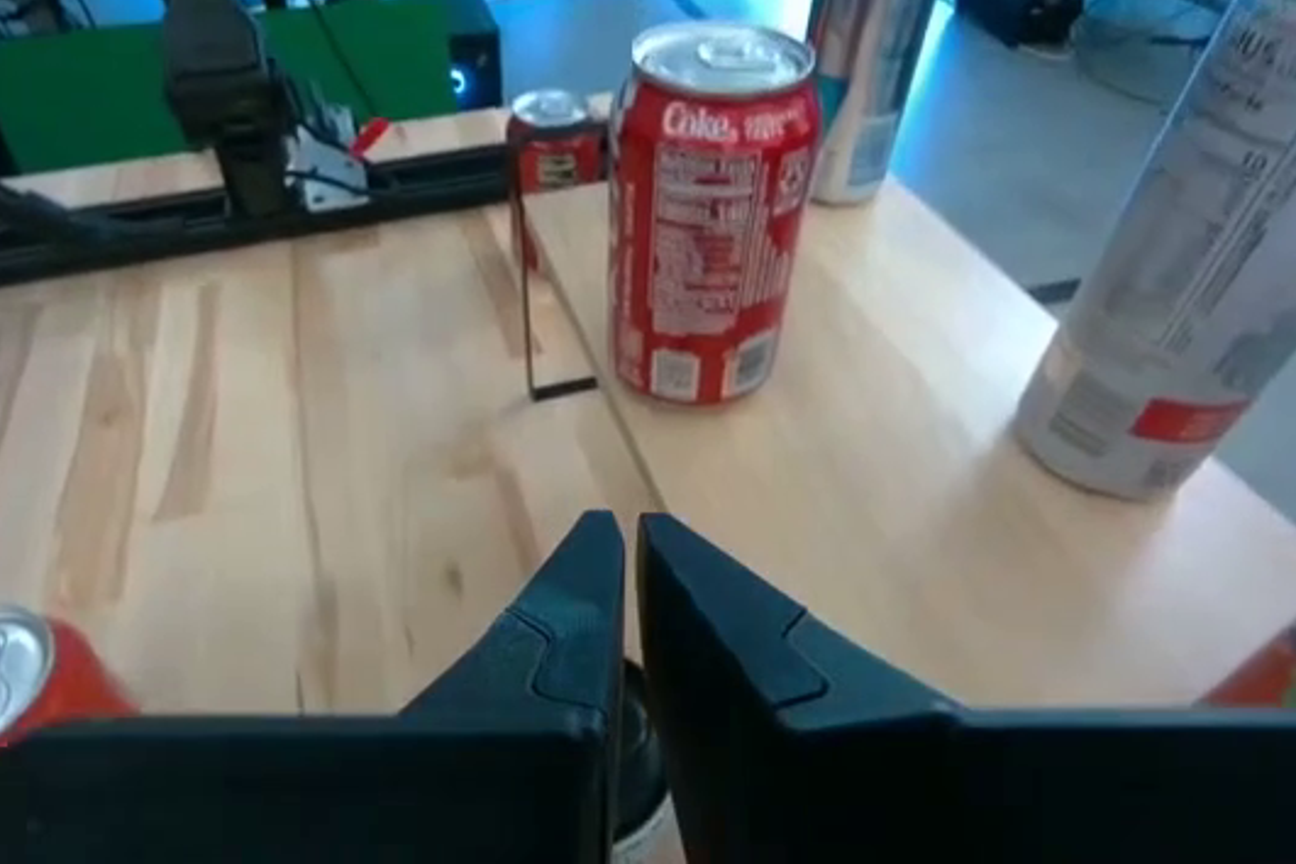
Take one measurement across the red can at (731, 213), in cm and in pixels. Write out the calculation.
Actual span: about 6.0 cm
Edges: (611, 213), (801, 213)
Span in pixels = 801 - 611 = 190 px
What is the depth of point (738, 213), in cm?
23.6
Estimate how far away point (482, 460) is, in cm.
48.7
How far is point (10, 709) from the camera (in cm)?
25.4
